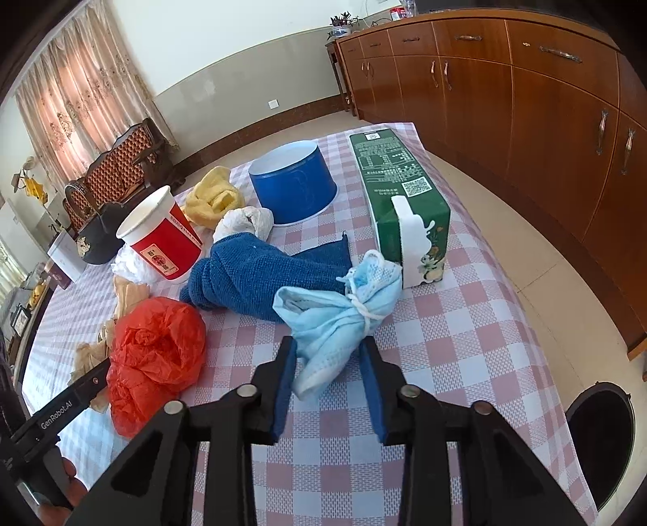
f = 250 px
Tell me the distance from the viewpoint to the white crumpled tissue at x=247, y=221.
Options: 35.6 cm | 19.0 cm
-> 19.0 cm
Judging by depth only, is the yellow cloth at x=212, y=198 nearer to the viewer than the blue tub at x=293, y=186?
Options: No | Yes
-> No
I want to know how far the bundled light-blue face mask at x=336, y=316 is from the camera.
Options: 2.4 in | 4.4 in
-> 4.4 in
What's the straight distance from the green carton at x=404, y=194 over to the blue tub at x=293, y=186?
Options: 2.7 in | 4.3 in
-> 4.3 in
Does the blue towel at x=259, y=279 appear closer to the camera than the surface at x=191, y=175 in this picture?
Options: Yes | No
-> Yes
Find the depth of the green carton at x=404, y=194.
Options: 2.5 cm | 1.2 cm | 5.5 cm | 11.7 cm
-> 11.7 cm
